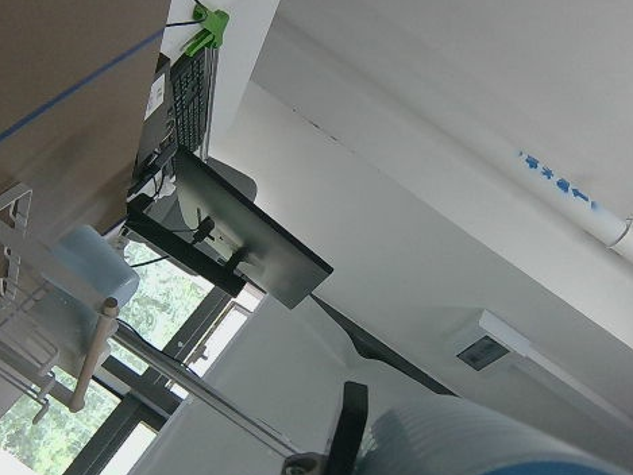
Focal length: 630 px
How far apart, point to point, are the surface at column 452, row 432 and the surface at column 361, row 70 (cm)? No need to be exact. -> 249 cm.
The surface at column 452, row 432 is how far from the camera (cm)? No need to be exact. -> 19 cm.
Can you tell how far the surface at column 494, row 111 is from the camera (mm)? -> 2770 mm.
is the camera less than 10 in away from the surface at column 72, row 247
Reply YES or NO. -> NO.
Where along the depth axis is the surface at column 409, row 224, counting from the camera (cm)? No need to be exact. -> 249 cm.
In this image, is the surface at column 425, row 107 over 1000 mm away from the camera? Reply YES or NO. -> YES.
